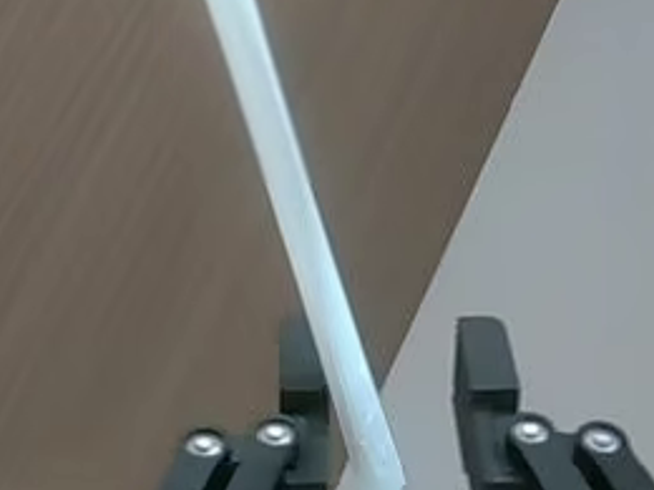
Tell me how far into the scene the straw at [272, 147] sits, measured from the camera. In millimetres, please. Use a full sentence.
The estimated depth of the straw at [272, 147] from the camera is 151 mm.
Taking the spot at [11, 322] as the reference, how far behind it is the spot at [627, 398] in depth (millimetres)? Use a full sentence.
Depth-wise, the spot at [627, 398] exceeds the spot at [11, 322] by 307 mm.
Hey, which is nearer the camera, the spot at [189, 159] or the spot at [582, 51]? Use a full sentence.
Measured from the camera, the closer of the spot at [189, 159] and the spot at [582, 51] is the spot at [189, 159].
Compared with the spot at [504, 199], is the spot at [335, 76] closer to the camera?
yes
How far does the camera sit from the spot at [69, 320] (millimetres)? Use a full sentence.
The spot at [69, 320] has a depth from the camera of 465 mm.
